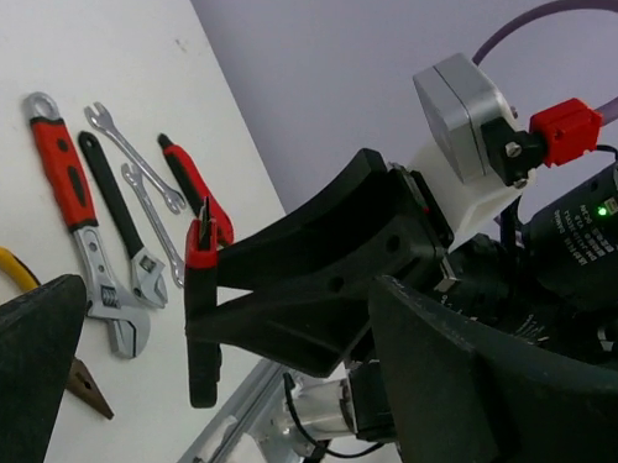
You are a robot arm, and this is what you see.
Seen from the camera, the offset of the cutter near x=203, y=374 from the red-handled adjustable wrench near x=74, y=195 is 12.7 centimetres right, 10.7 centimetres down and 16.7 centimetres back.
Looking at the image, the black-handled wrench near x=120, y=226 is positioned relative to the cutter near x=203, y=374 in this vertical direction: up.
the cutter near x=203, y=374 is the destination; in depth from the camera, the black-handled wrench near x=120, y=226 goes closer
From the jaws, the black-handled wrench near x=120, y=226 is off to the left as seen in the photo.
